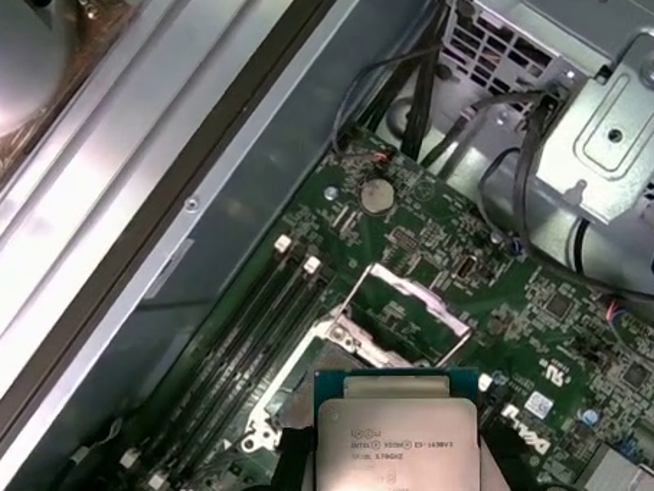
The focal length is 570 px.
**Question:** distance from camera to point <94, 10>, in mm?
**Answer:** 373 mm.

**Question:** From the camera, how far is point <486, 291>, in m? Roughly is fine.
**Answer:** 0.33 m.

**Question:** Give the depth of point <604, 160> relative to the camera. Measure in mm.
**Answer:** 246 mm.

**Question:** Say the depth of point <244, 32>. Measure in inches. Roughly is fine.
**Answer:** 15 in.

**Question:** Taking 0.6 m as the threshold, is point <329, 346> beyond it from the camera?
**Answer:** No.

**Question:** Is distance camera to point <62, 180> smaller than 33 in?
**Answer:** Yes.

